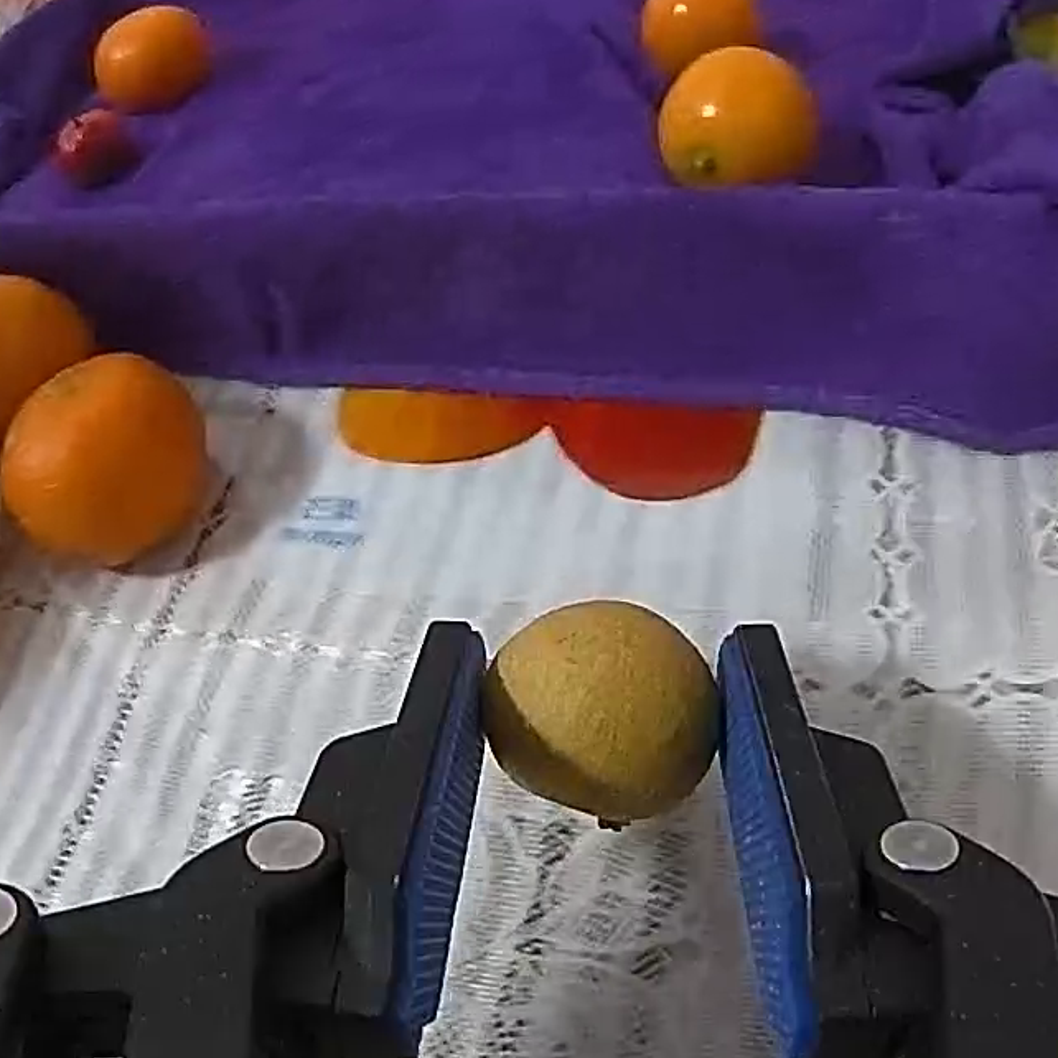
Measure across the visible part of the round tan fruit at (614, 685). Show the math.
Real span ≈ 2.4 cm
Edges: (560, 805), (649, 609)
Span in the image = sqrt((649 - 560)^2 + (805 - 609)^2) = 215 px
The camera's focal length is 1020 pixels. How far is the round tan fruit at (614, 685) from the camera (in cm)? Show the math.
Depth = focal length * real span / span in the image = 1020 * 2.4 / 215 = 11.4 cm
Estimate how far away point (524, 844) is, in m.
0.130
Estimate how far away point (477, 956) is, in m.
0.118
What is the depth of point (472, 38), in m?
0.299
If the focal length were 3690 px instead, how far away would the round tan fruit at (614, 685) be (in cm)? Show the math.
Depth = focal length * real span / span in the image = 3690 * 2.4 / 215 = 41.2 cm
